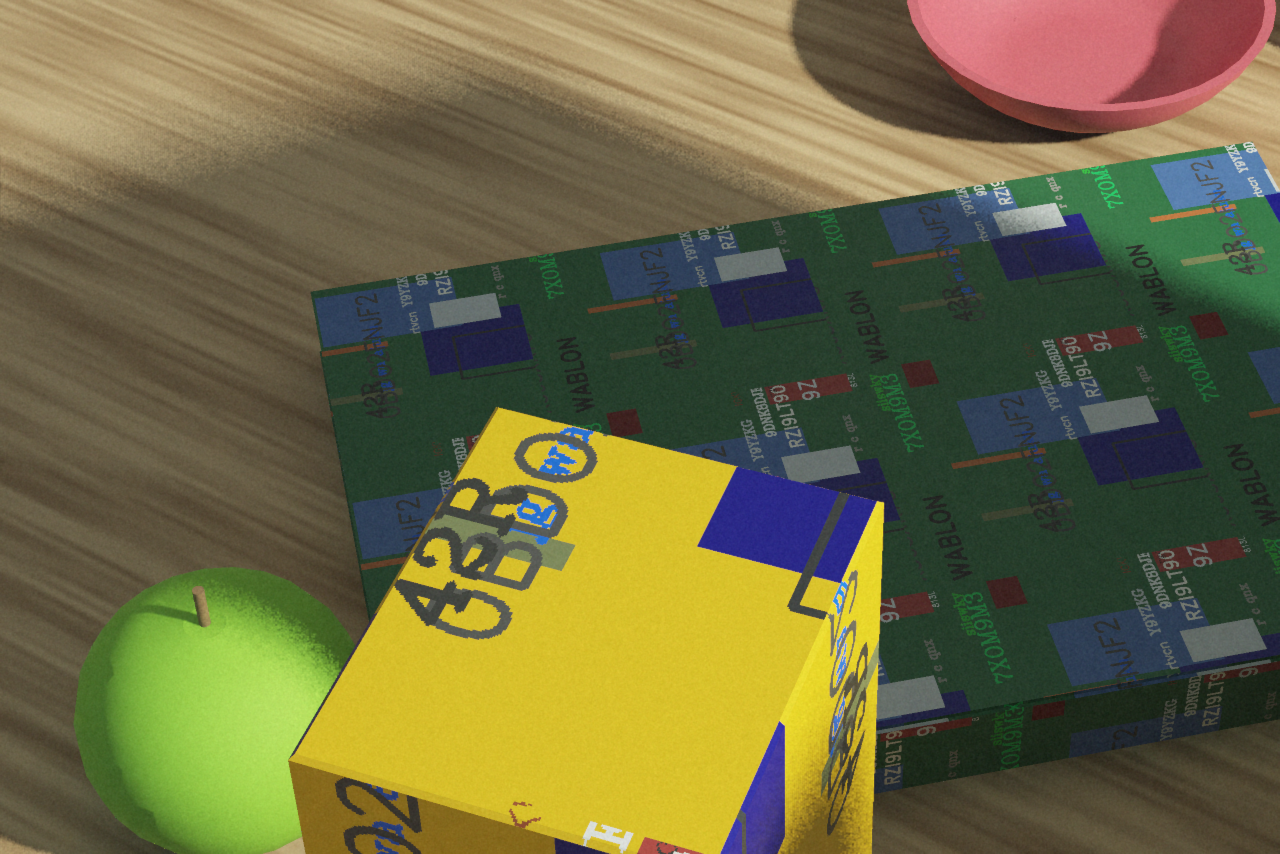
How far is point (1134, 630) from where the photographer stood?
2.128 ft

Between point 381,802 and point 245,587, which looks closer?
point 381,802

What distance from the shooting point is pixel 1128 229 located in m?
0.744

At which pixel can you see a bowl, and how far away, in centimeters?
[1094,55], 82.5 centimeters

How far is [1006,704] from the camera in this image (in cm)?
63.5

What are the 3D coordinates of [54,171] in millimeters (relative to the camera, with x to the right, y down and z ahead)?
(-162, -71, 810)

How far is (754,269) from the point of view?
73.8cm

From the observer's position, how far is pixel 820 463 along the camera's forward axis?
0.689 metres

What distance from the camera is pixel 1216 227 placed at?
74.4 centimetres

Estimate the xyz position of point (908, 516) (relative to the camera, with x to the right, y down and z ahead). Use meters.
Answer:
(0.062, 0.021, 0.676)

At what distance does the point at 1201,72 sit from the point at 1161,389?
145 millimetres

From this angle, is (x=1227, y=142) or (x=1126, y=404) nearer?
(x=1126, y=404)

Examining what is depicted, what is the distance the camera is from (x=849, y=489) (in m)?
0.682

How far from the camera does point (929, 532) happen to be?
0.672 m

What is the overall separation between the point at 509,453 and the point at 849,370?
287mm

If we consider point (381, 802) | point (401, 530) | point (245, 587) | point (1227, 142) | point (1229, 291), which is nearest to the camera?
point (381, 802)

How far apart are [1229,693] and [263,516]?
0.771 ft

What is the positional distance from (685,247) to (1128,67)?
156 mm
